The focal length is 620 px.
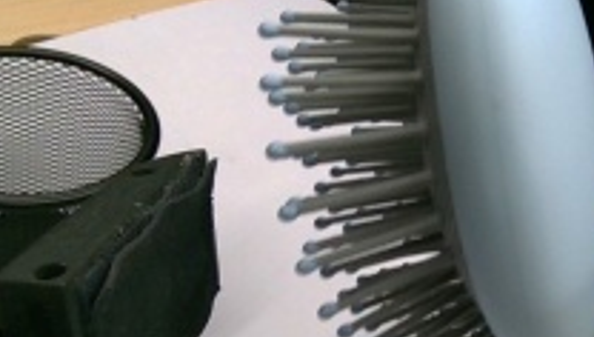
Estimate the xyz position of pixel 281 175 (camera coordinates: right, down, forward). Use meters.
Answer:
(-0.008, 0.005, 0.406)

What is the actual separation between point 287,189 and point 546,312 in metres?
0.32

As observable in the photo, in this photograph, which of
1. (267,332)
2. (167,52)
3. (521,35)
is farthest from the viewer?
(167,52)

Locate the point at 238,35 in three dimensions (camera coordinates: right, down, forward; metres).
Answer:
(-0.044, -0.106, 0.519)

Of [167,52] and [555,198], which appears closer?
[555,198]

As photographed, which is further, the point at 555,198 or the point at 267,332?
the point at 267,332

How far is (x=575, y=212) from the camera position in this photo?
0.267 feet

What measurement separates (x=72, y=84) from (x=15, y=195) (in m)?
0.08

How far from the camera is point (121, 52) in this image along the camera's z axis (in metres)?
0.46

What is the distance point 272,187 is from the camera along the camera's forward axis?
1.300ft

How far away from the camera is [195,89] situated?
0.45 meters

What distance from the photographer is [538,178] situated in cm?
7.9

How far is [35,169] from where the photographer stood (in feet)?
1.00

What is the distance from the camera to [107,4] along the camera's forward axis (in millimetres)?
547

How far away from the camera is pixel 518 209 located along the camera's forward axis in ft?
0.26

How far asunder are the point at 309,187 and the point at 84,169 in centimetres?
14.7

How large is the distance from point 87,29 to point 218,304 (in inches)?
9.63

